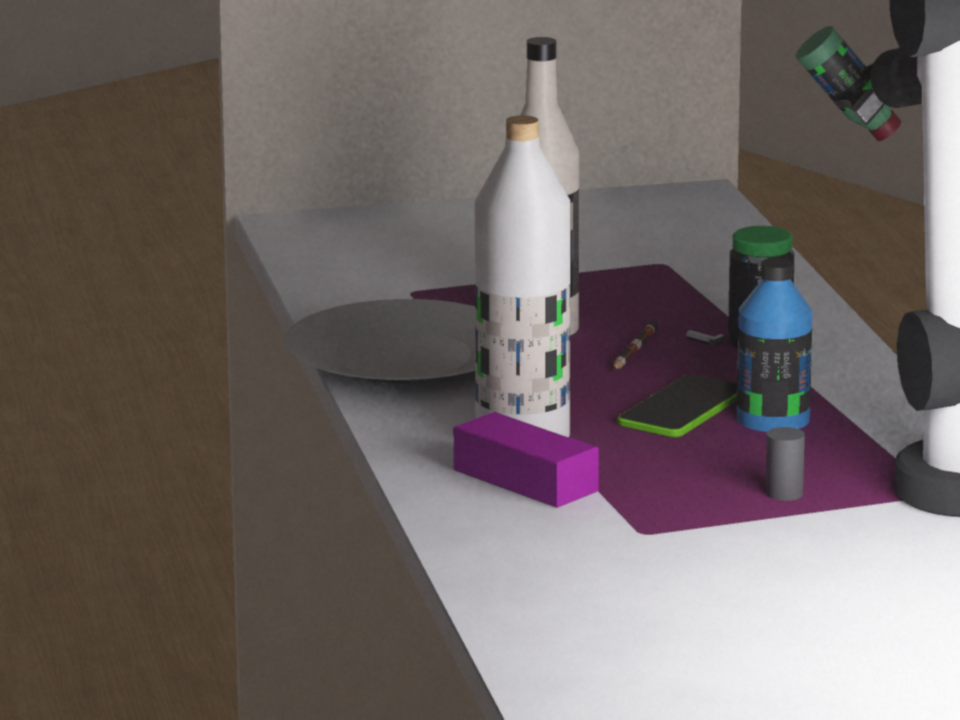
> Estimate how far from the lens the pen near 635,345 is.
approximately 3.74 meters
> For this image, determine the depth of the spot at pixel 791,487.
approximately 3.37 meters
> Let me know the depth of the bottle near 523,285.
approximately 3.43 meters
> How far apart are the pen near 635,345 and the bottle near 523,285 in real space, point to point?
approximately 0.33 meters
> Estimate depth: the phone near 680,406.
approximately 3.58 meters
